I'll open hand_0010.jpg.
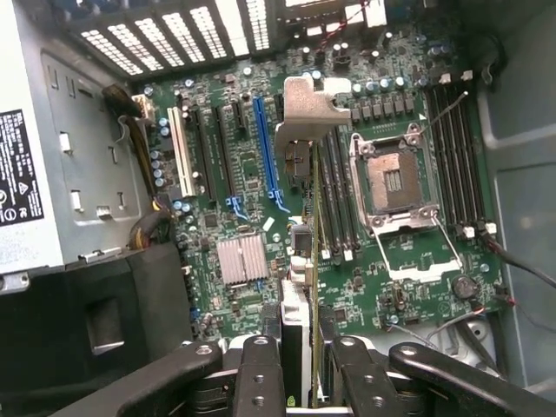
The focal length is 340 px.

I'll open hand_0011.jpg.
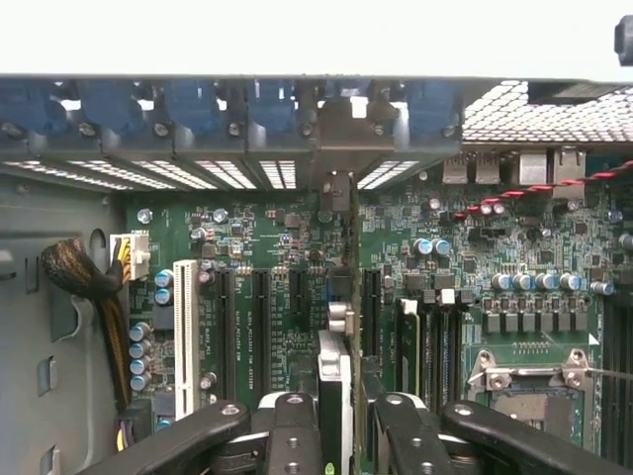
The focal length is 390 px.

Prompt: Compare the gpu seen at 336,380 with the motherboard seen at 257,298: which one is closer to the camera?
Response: The gpu.

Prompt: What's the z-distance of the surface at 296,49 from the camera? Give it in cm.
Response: 6.9 cm.

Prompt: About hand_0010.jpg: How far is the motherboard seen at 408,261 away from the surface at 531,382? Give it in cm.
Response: 16.0 cm.

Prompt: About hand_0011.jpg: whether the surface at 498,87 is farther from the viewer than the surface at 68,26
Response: Yep.

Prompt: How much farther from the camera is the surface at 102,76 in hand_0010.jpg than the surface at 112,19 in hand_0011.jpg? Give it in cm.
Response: 21.9 cm.

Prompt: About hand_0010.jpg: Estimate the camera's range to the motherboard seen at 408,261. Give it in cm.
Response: 33.4 cm.

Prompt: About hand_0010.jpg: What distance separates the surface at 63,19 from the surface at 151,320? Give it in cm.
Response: 21.4 cm.

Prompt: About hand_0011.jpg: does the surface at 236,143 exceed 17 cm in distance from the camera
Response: Nope.

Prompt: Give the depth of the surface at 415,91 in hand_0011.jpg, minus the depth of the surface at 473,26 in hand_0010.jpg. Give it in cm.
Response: -21.4 cm.

